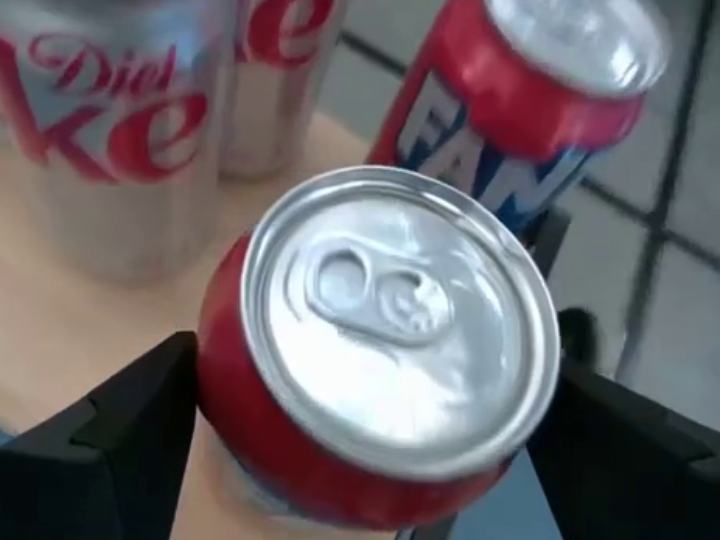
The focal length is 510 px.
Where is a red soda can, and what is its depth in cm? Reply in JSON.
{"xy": [378, 371], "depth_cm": 7.6}
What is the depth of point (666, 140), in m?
1.513
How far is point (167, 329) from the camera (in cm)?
19.5
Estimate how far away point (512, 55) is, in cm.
12.6
